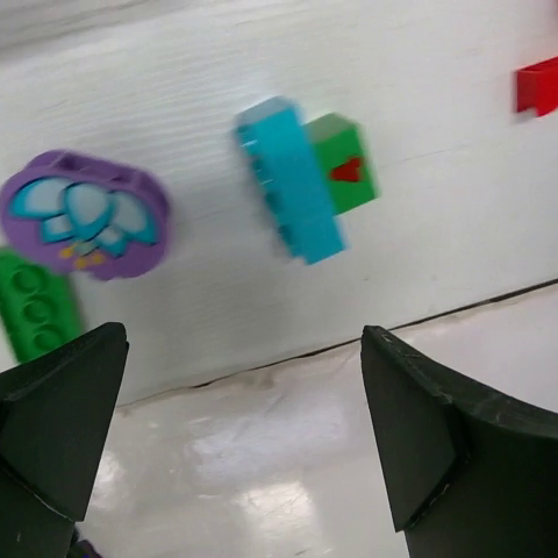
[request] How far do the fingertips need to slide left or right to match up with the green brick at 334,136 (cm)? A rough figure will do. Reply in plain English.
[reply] The arm's lateral step to align the jaws with the green brick at 334,136 is 3 cm to the right.
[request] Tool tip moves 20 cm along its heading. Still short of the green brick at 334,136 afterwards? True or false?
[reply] False
